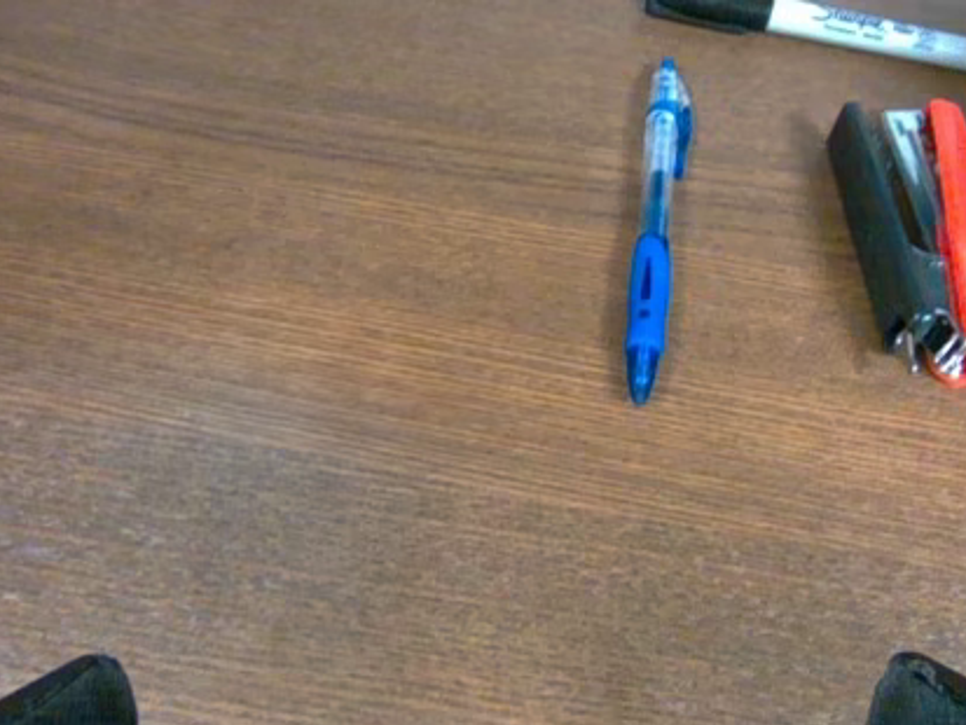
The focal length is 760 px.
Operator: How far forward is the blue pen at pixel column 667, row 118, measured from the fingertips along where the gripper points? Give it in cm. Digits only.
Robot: 20.6
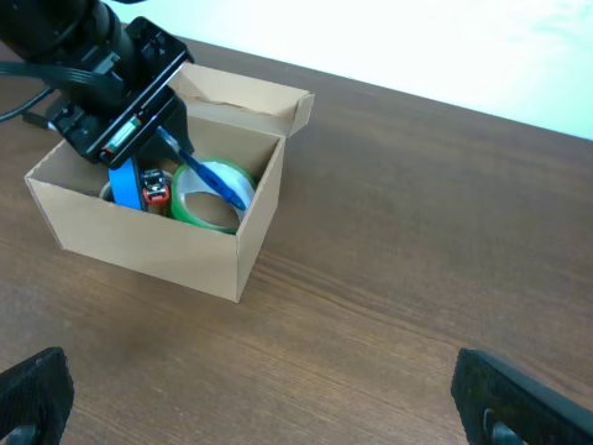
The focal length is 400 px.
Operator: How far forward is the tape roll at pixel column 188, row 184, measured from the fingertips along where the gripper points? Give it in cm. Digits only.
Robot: 30.6
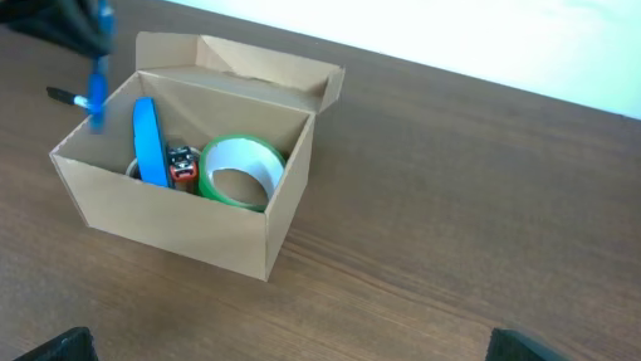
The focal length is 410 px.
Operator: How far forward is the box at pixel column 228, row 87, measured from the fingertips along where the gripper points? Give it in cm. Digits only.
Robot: 37.0
